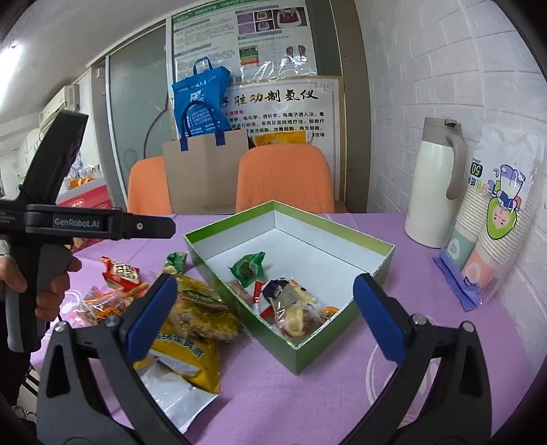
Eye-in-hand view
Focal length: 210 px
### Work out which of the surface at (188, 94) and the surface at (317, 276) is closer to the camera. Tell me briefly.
The surface at (317, 276), I think.

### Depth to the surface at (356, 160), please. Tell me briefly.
The surface at (356, 160) sits about 101.5 centimetres away.

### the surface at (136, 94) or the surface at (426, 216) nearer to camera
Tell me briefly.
The surface at (426, 216) is the nearer one.

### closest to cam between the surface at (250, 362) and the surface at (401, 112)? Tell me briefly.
Pretty sure it's the surface at (250, 362).

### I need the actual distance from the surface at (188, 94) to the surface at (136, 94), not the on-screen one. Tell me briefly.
Around 52.9 centimetres, point to point.

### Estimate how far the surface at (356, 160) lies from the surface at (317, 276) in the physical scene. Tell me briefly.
Straight line: 88.8 centimetres.

